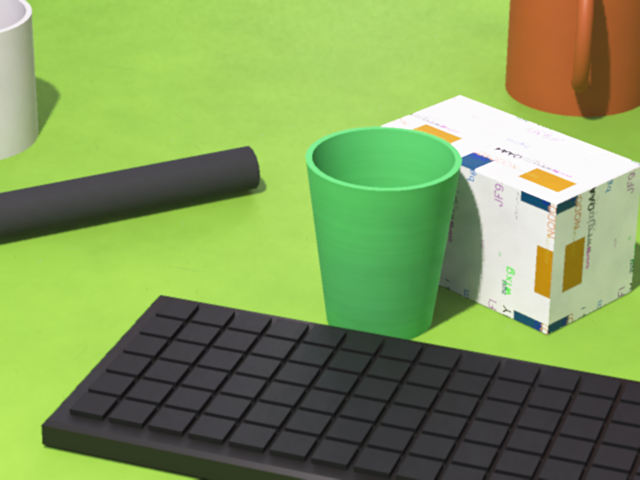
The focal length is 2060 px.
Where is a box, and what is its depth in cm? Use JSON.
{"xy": [533, 216], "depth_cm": 99.5}
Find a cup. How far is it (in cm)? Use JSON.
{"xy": [382, 226], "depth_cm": 96.6}
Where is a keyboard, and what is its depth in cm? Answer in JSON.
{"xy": [338, 405], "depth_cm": 91.9}
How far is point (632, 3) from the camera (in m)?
1.24
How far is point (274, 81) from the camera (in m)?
1.31
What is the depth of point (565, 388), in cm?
93.5
